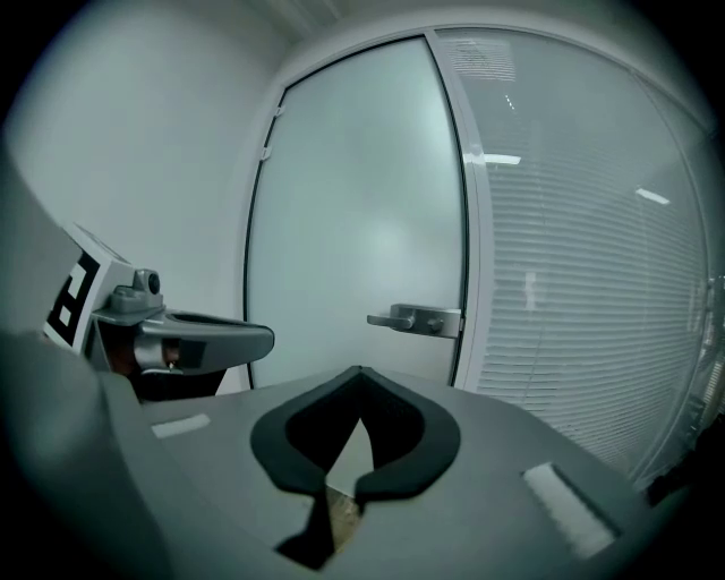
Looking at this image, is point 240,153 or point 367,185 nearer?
point 367,185

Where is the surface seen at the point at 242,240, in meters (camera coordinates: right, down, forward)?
(-0.570, -0.219, 0.700)

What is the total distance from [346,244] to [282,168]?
0.528 meters

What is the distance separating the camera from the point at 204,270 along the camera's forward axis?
618 millimetres

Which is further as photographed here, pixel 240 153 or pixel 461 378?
pixel 240 153

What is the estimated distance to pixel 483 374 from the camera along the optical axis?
31.1cm

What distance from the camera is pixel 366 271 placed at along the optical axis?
46.0 centimetres

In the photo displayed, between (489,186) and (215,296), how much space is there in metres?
1.073

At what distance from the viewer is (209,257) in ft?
2.058

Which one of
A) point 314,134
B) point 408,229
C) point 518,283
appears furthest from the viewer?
point 314,134

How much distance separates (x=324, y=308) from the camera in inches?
20.58

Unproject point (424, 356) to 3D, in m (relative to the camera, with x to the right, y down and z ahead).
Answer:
(0.151, 0.172, 0.394)

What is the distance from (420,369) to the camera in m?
0.396

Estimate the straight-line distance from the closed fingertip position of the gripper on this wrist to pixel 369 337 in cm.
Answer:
36.1

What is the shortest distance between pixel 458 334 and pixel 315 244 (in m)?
0.484

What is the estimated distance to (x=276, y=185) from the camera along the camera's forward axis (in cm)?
64.0

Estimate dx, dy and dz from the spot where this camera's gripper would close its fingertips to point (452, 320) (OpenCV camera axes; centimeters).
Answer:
(20.4, 2.0, 24.3)

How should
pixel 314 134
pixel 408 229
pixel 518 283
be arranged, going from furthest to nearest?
pixel 314 134 > pixel 408 229 > pixel 518 283

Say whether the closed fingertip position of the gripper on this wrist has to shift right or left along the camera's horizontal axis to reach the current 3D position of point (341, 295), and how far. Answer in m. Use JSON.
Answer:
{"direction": "left", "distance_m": 0.057}

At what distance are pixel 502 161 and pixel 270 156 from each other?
3.144ft

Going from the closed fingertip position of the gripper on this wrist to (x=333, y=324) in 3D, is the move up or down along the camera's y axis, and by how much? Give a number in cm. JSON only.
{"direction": "down", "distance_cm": 6.2}

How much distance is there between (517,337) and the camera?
0.283 m

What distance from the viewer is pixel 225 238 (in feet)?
2.197

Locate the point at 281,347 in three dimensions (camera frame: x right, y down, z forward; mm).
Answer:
(-319, 236, 611)

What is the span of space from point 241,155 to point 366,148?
72.7 cm

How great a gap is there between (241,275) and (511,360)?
1009mm
